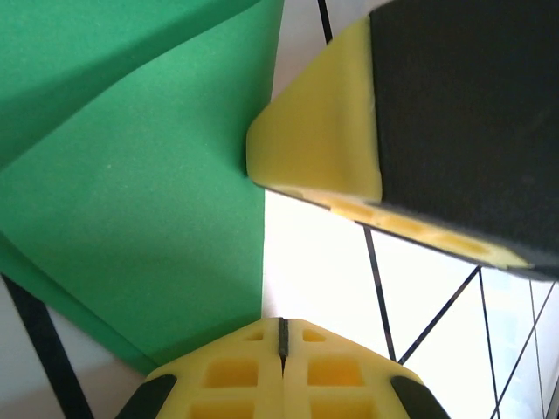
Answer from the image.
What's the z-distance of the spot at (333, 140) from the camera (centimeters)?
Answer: approx. 6.5 cm
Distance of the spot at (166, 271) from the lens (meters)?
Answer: approx. 0.077 m
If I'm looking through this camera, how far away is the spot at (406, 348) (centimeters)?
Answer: approx. 14.8 cm
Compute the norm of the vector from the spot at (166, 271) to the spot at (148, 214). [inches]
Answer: approx. 0.5 in
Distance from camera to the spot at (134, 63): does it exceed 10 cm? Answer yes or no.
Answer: no
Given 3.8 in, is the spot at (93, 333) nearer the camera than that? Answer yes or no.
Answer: yes
